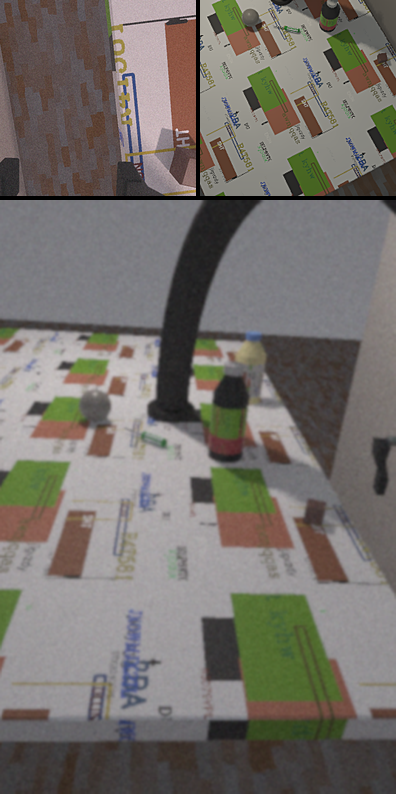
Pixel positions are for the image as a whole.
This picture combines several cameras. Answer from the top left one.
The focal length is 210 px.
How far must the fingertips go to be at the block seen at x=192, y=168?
Approx. 0.103 meters.
